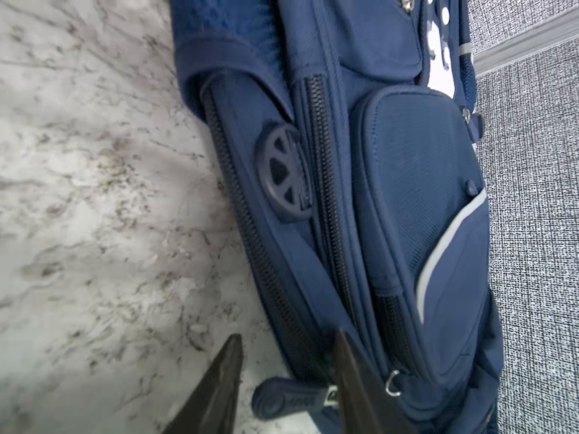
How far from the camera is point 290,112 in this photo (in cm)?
9.1

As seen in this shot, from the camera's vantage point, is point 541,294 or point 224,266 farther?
point 541,294

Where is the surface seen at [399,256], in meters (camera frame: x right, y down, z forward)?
(0.047, 0.015, 0.103)

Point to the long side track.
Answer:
(251,244)

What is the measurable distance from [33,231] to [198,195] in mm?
50

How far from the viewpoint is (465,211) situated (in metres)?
0.191

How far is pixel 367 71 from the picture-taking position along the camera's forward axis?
12.6 cm

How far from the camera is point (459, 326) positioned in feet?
0.502

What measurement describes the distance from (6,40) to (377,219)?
132mm

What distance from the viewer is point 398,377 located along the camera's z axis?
11.3 centimetres

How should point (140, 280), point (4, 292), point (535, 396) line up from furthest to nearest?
point (535, 396) → point (140, 280) → point (4, 292)

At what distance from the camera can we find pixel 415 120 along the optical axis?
15.0 centimetres

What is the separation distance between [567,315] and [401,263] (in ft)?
1.728

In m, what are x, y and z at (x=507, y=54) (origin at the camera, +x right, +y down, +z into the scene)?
(0.491, -0.341, 0.535)

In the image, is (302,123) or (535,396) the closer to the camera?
(302,123)

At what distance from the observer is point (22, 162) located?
0.229 ft

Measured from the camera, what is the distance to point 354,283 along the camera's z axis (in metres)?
0.098

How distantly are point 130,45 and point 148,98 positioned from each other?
1.8 cm
